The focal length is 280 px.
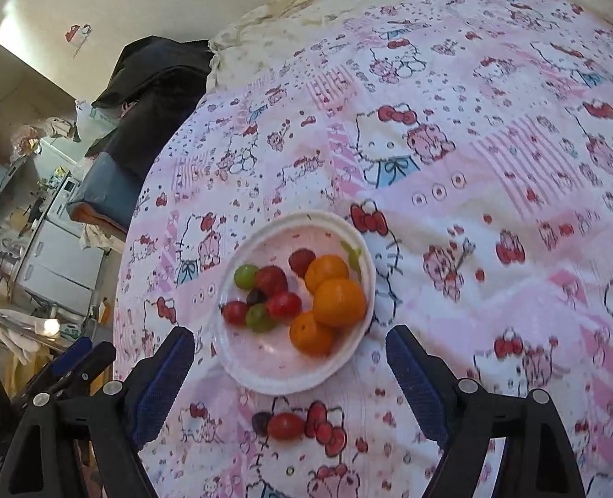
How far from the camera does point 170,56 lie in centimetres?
90.0

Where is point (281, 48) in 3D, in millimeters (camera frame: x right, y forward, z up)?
(-71, 747, 651)

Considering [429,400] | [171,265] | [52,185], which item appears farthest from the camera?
[52,185]

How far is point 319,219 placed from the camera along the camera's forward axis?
30.6cm

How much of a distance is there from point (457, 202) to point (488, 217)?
3.3 centimetres

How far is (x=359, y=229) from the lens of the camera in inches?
11.35

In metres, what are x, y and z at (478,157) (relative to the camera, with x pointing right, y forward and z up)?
(0.168, 0.227, 0.088)

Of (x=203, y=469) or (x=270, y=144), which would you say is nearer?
(x=203, y=469)

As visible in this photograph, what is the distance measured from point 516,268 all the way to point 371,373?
150mm

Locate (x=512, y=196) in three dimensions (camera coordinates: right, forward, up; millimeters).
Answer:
(179, 194, 46)

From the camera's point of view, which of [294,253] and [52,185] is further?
[52,185]

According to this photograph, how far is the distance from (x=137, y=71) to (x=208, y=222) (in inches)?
39.85

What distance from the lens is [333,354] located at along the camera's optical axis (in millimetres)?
237

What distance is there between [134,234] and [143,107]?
570mm

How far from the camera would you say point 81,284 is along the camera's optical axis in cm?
197.0

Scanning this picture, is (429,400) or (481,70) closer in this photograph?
(429,400)

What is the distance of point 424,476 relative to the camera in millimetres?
141

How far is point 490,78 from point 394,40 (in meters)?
0.229

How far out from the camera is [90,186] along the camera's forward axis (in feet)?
1.596

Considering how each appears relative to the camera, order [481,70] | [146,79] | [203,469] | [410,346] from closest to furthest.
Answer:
[410,346] < [203,469] < [481,70] < [146,79]

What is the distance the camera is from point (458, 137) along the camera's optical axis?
0.821ft

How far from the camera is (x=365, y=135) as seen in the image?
0.333m

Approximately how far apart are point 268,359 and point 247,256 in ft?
0.427
